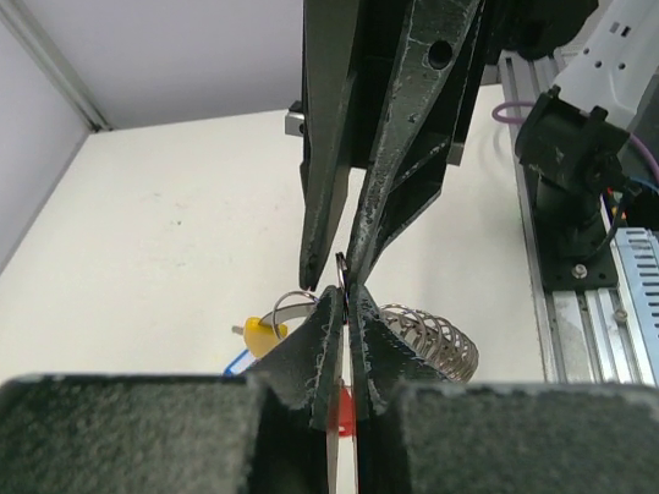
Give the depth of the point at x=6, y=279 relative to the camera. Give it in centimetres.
roughly 67.9cm

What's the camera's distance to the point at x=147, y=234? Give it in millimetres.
roughly 663mm

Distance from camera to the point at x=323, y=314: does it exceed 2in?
yes

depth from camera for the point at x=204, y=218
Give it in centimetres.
roughly 65.2cm

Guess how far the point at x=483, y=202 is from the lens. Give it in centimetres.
roughly 55.0cm

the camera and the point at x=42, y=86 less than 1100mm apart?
yes

